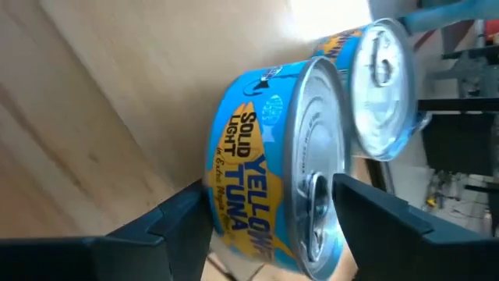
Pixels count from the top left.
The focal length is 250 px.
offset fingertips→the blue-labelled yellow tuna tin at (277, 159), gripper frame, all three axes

0 centimeters left, 3 centimeters up and 3 centimeters back

